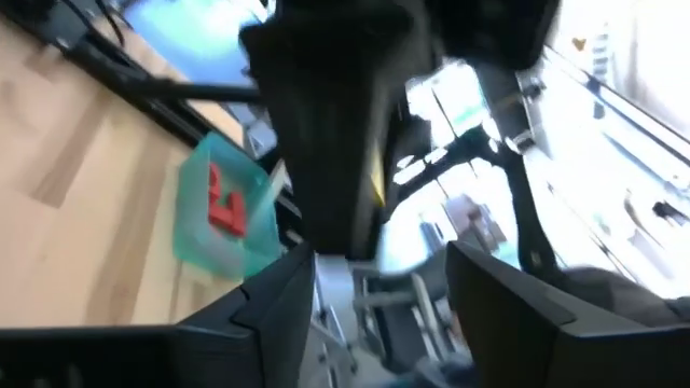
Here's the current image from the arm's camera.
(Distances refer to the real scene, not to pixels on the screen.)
the point at (335, 257) ↔ the point at (215, 213) distance:
16.7 in.
distance the point at (197, 299) to the point at (474, 356):
15.2 in.
depth of the point at (197, 299):
15.9 in.
the point at (121, 285) / the point at (274, 286) distance:
13.2 in.
farther of the point at (215, 213) and the point at (274, 286):
The point at (215, 213).
nearer item, the point at (335, 257) vs the point at (474, 356):
The point at (474, 356).
the point at (560, 72) observed depth:
128.2 in.
